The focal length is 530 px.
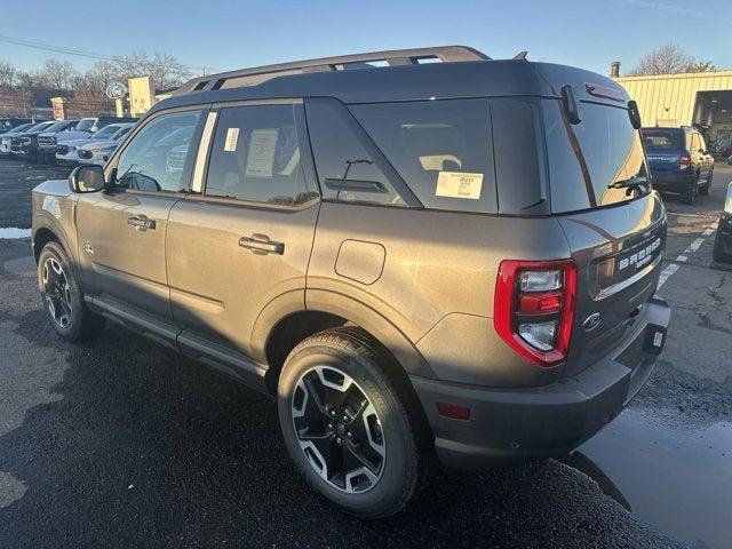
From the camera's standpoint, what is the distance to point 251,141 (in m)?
2.88

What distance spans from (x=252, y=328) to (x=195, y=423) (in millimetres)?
902

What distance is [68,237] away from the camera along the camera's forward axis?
159 inches

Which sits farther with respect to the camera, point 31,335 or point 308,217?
point 31,335

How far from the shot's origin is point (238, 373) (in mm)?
2926

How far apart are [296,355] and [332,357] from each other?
0.83 feet

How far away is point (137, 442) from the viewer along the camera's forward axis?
301cm

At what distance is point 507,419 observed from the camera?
78.0 inches

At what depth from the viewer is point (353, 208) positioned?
2.32 metres

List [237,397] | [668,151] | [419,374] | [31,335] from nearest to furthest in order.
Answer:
[419,374]
[237,397]
[31,335]
[668,151]

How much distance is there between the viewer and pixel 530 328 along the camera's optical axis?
1.92 meters

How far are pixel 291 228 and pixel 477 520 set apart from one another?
5.28 ft

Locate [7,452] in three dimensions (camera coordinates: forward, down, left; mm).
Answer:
(2912, 970, 1956)

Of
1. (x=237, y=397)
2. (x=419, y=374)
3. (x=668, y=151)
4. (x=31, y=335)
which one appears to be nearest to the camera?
(x=419, y=374)

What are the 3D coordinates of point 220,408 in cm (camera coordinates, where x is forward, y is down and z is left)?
(339, 85, 93)

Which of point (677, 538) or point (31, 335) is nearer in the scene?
point (677, 538)

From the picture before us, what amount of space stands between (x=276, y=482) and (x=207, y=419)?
0.78 m

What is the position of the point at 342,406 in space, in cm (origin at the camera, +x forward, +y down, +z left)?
(246, 61, 11)

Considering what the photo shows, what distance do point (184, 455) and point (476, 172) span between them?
2146 mm

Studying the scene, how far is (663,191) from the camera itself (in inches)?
535

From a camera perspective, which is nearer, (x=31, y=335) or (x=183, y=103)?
(x=183, y=103)

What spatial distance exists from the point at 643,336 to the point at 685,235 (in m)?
8.28

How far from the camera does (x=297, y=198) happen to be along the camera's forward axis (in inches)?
101
